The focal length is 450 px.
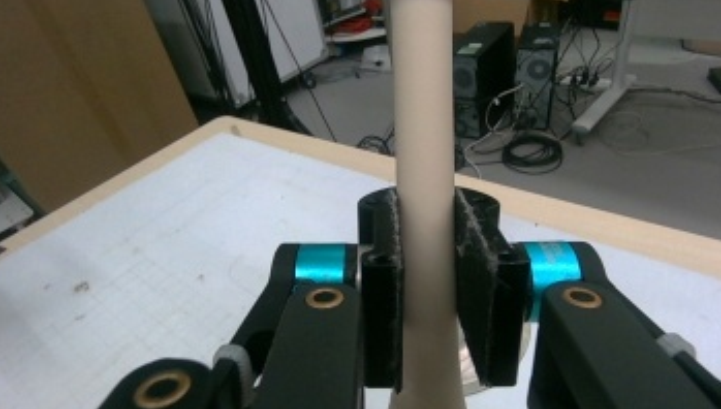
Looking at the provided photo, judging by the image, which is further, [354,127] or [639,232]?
[354,127]

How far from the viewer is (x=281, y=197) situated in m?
0.624

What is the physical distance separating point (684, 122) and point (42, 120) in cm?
239.0

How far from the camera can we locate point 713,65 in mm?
1959

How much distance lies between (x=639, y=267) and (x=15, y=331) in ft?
2.166

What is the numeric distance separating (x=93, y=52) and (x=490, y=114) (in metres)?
1.555

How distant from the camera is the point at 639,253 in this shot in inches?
16.67

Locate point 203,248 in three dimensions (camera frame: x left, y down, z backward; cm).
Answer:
(19.5, 5.5, -56.6)

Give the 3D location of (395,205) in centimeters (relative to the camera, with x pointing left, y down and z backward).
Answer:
(-0.8, 0.0, -10.3)

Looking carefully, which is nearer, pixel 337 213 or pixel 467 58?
pixel 337 213

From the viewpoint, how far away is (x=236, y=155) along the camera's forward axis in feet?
2.456

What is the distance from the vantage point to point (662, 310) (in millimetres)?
368

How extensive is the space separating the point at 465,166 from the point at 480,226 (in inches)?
66.19

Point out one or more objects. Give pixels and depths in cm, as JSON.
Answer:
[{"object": "handle", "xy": [426, 96], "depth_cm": 9.8}]

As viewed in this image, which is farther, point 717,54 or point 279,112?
point 717,54

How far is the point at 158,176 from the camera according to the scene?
74.5 cm

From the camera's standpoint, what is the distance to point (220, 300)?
486 millimetres

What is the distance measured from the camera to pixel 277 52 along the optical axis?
2.401m
